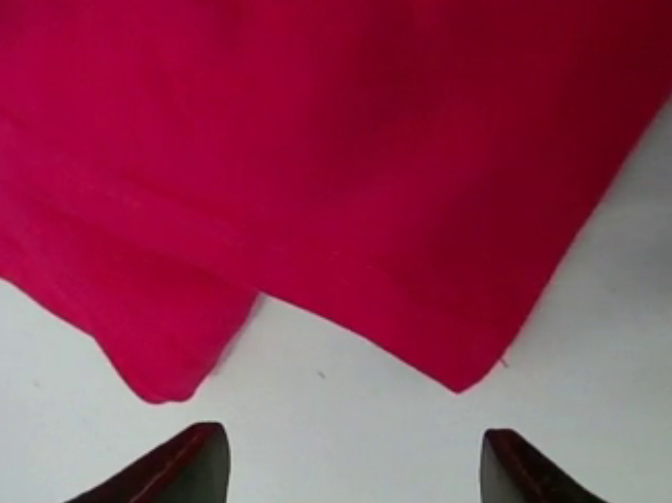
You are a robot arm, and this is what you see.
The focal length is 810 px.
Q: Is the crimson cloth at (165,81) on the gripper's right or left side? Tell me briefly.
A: From what I can see, left.
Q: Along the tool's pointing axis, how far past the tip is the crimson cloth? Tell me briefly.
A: About 6.6 centimeters, forward only.
